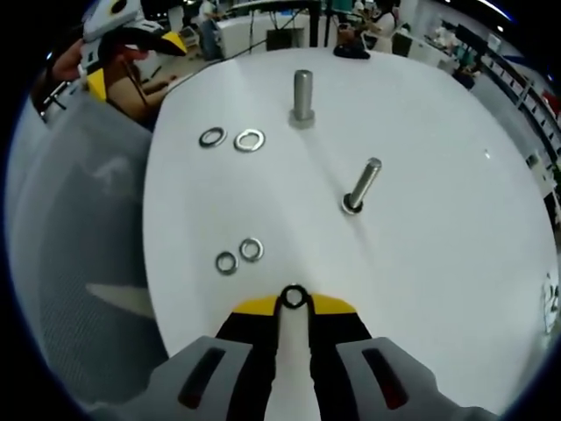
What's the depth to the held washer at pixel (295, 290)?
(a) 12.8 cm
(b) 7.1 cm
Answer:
a
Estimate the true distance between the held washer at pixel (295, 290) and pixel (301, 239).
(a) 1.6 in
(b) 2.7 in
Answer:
a
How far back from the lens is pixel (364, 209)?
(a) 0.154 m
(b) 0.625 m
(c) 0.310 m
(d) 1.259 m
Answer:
a
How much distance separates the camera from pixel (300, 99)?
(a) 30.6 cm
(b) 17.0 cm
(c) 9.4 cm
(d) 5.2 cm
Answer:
b
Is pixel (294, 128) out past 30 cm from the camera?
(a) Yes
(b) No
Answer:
b
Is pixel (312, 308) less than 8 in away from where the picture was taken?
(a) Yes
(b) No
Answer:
a
